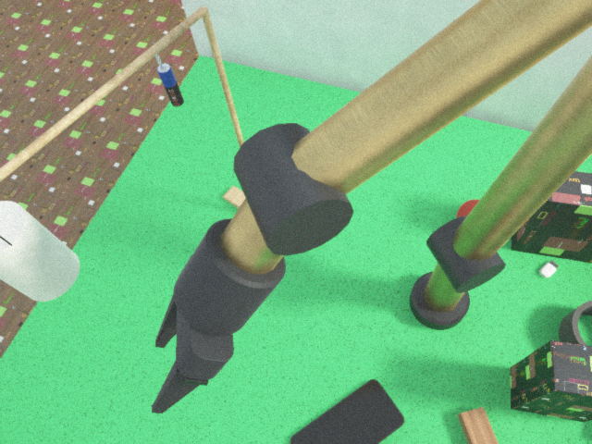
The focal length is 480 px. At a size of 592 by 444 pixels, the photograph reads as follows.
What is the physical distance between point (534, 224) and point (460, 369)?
0.798ft

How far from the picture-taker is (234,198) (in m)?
0.87

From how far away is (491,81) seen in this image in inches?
11.10

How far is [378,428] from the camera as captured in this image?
673 millimetres

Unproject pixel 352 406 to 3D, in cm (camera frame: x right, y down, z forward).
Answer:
(8.2, 26.6, 69.0)

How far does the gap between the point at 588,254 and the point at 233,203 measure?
0.59 metres

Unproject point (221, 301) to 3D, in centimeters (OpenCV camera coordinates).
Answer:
(-5.9, 6.3, 37.9)

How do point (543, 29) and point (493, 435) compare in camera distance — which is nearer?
point (543, 29)

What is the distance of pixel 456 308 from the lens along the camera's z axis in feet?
2.36

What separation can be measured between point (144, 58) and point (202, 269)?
0.22 meters

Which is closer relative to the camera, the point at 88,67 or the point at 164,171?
the point at 164,171

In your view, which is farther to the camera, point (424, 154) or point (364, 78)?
point (364, 78)

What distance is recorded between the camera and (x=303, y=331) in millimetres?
756

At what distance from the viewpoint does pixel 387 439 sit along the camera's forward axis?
0.67 m

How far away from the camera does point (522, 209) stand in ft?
1.56

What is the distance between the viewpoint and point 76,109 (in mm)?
429

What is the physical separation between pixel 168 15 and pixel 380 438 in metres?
2.29
